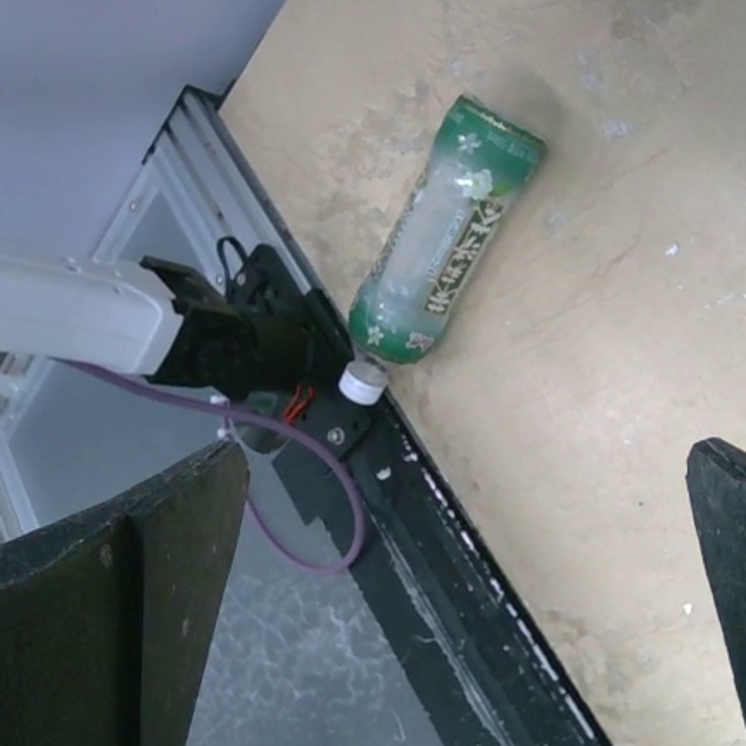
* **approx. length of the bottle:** 9 inches
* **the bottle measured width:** 2 inches
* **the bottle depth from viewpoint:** 18 inches
